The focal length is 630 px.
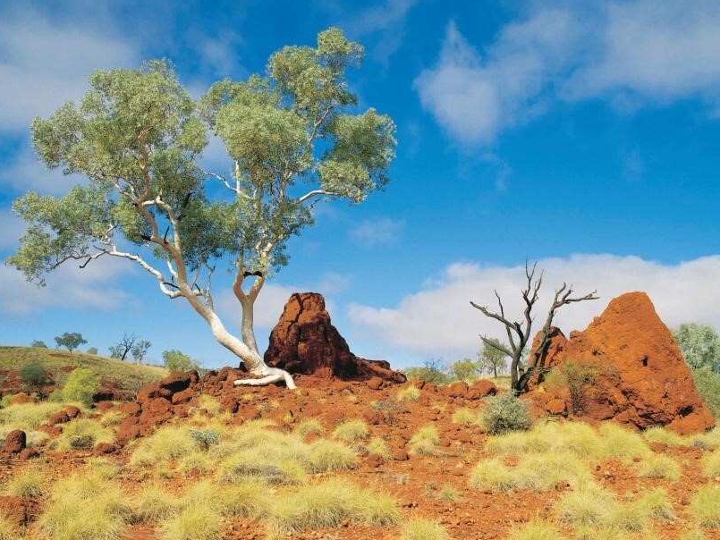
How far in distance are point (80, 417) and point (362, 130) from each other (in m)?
15.1

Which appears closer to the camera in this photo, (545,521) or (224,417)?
(545,521)

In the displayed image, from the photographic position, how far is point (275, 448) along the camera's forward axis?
1353cm

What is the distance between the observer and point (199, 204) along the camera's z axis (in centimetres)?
2558

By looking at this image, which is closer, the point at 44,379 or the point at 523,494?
the point at 523,494

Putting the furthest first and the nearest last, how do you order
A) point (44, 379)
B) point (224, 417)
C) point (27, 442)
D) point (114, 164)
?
point (44, 379)
point (114, 164)
point (224, 417)
point (27, 442)

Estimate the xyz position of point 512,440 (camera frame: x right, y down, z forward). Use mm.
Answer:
(3575, 4010, 14518)

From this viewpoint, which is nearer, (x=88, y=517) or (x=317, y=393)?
(x=88, y=517)

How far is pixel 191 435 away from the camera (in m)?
15.2

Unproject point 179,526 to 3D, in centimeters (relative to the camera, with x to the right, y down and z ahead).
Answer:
(-235, 333, 797)

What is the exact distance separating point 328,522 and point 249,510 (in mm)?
1389

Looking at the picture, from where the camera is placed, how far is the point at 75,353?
63634 mm

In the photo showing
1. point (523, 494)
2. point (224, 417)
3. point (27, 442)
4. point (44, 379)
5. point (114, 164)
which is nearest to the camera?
point (523, 494)

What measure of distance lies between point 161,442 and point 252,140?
12502 mm

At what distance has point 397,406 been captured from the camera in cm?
2010

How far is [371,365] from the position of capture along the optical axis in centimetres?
2848

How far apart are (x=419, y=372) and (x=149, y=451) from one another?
2603 cm

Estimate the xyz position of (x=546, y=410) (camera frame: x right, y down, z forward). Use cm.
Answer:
(566, 427, 1872)

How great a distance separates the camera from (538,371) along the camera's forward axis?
21.3 meters

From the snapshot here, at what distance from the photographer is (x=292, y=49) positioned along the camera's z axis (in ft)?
86.2

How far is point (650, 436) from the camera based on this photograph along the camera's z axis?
52.8 ft

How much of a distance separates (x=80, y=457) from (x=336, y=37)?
18.5 metres

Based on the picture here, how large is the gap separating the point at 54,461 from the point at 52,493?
4.25m
